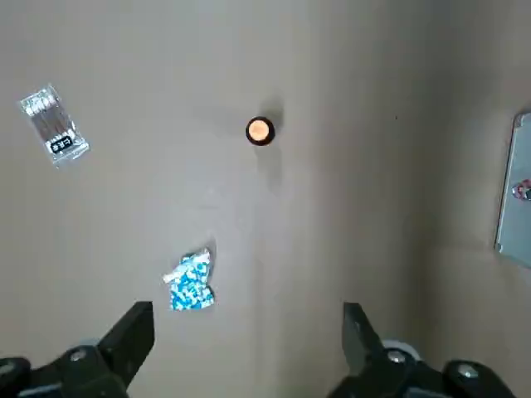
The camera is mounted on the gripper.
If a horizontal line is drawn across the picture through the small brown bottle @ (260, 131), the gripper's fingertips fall below it.
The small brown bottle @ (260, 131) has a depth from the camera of 18.3 in.
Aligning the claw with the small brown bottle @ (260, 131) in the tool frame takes 0.3 in to the left and 4.5 in up.
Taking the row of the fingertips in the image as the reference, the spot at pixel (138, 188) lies above it.
